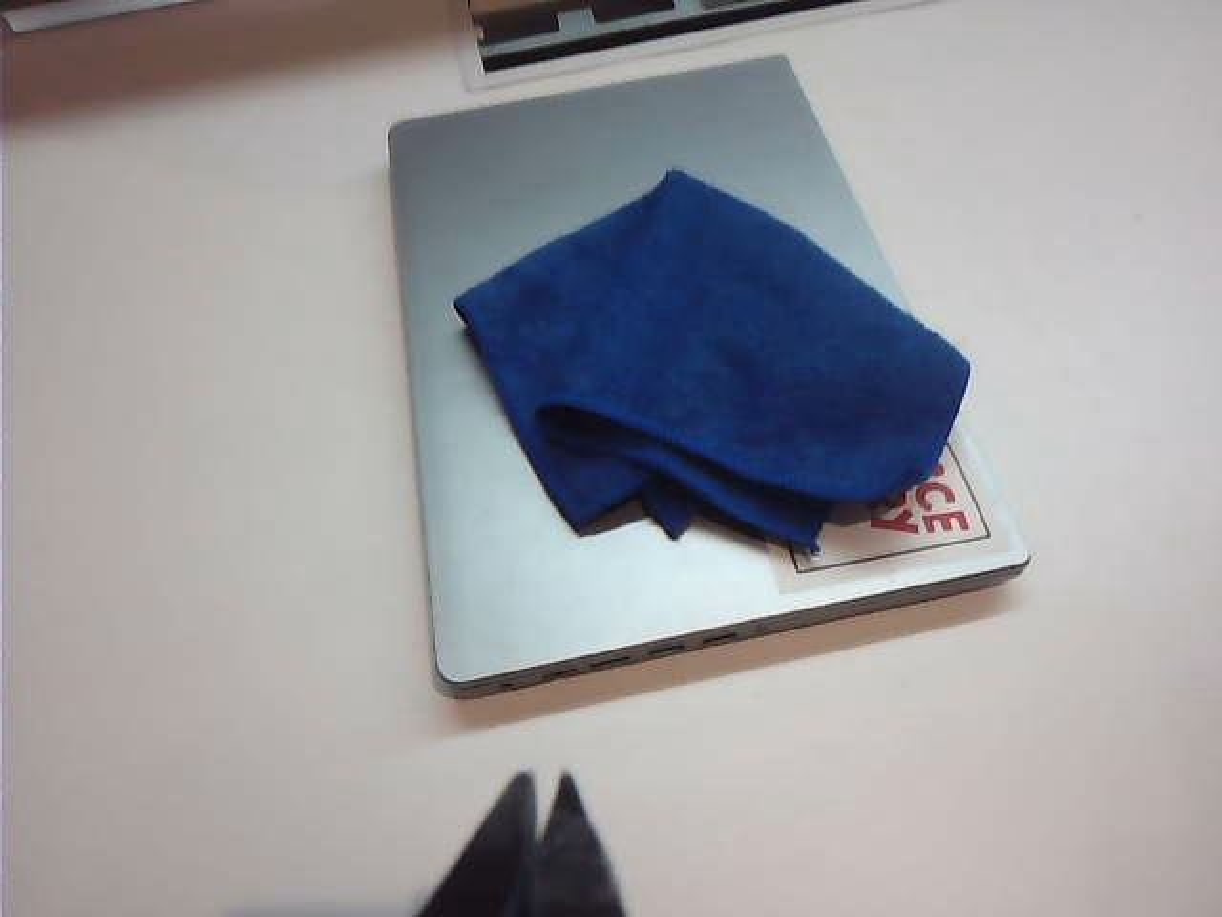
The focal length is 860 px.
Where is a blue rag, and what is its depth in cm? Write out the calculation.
Pixel: (718, 362)
Opposite edges: (539, 479), (869, 286)
Size in the image = sqrt((869 - 539)^2 + (479 - 286)^2) = 382 px
Actual size: about 16.0 cm
Depth = focal length * actual size / size in the image = 860 * 16.0 / 382 = 36.0 cm
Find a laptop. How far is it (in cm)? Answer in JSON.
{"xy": [495, 516], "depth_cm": 34.8}
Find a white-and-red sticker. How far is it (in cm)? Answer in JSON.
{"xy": [932, 512], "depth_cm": 33.8}
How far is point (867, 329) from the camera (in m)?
0.348
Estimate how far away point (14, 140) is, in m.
0.529
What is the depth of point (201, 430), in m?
0.406
